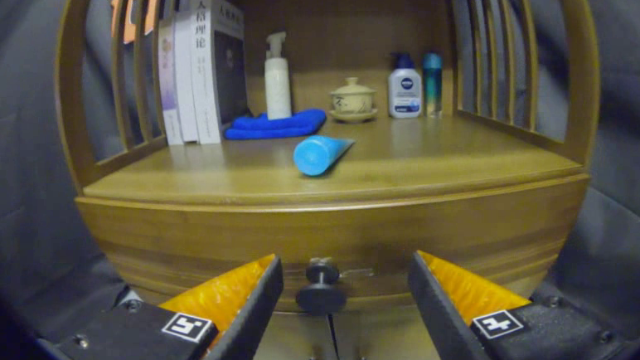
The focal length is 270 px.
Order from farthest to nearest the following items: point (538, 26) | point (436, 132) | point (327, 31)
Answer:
point (327, 31)
point (436, 132)
point (538, 26)

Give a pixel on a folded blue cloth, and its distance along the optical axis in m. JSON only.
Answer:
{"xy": [276, 125], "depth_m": 0.369}

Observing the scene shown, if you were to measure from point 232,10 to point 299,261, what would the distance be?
17.90 inches

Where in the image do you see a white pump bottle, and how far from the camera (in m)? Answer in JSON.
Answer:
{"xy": [278, 76], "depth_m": 0.423}

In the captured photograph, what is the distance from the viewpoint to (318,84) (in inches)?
18.50

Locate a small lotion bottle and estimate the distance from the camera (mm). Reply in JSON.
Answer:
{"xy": [404, 88], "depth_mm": 431}

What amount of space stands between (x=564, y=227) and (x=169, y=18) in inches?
23.73

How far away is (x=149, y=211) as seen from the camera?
192mm

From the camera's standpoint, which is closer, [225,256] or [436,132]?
[225,256]

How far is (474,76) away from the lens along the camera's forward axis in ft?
1.194

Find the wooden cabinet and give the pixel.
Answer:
(574,59)

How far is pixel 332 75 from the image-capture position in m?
0.461

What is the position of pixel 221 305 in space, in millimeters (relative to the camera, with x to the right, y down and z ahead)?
(-43, 62, 97)

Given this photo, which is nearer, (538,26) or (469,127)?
(538,26)

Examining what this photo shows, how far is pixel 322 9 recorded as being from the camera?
15.82 inches

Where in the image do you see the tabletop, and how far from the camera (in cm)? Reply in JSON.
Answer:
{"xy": [438, 162], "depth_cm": 22.2}

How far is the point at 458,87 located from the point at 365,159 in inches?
13.21

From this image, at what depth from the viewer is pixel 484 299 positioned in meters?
0.088

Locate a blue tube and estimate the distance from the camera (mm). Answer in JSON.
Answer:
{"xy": [317, 154], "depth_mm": 206}

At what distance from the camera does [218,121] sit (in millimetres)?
359

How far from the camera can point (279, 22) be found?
1.365ft

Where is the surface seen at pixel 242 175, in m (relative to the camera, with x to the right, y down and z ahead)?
(-0.069, -0.004, 0.232)

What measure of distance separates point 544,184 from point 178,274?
34.6cm
